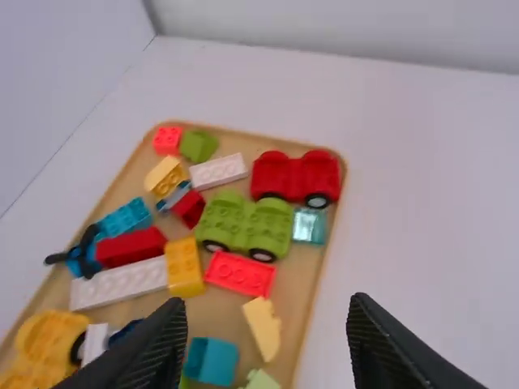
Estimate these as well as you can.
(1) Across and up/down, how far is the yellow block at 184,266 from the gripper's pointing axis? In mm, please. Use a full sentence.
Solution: To center the yellow block at 184,266 on the tool axis, the gripper moves 79 millimeters to the left and 120 millimeters down.
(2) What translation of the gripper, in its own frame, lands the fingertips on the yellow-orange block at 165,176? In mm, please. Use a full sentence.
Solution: Measured from the fingertips in the gripper frame, the yellow-orange block at 165,176 lies 114 millimeters to the left, 63 millimeters down and 261 millimeters forward.
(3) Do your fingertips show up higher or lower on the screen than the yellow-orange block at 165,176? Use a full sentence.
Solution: The fingertips are lower in the image.
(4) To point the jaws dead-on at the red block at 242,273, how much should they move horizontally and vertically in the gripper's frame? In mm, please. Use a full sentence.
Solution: To center the red block at 242,273 on the tool axis, the gripper moves 24 millimeters to the left and 125 millimeters down.
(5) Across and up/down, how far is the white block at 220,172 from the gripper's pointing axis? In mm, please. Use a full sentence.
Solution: To line the gripper up with the white block at 220,172 in its own frame, it should move 54 millimeters to the left and 63 millimeters down.
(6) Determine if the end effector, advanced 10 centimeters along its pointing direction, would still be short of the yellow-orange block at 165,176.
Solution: Yes
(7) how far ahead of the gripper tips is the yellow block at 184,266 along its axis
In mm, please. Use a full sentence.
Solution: Along the tool axis, the yellow block at 184,266 sits beyond the tool tip by 173 millimeters.
